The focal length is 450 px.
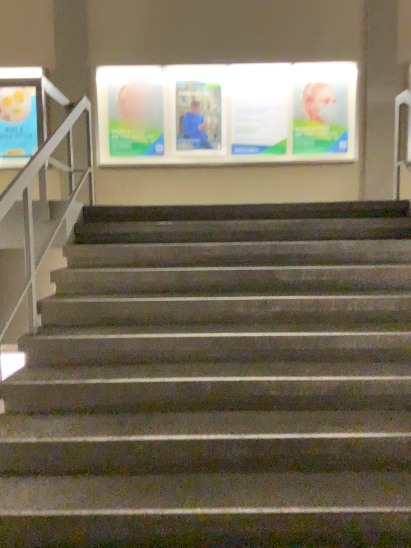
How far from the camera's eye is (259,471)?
2.02 metres

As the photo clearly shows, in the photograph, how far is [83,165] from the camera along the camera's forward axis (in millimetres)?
3762

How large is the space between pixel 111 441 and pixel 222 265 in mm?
1567

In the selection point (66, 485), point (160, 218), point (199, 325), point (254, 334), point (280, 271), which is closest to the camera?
point (66, 485)

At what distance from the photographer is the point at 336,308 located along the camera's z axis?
8.79 ft

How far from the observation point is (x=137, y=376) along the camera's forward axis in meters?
2.33

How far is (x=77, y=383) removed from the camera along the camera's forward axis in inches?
88.7

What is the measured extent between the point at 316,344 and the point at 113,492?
1.27 m

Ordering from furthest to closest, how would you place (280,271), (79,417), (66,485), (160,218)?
(160,218), (280,271), (79,417), (66,485)

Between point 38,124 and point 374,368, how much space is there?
9.18 ft

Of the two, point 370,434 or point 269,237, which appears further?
point 269,237

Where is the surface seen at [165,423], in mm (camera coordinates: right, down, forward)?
(-189, 740, 2150)

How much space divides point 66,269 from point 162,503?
194 cm

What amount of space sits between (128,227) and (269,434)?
7.08 feet

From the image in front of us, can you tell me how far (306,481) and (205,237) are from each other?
6.72 feet

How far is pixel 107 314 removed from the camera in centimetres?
270

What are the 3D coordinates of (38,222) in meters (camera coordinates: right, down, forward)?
(-1.20, -0.33, 3.26)

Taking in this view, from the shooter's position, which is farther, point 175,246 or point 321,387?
point 175,246

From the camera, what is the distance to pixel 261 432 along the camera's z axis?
208 cm

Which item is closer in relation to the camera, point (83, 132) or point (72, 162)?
point (72, 162)

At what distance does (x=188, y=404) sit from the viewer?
2.25 meters

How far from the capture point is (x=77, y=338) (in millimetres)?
2521

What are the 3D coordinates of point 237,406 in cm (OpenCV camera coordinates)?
(16, 69, 224)
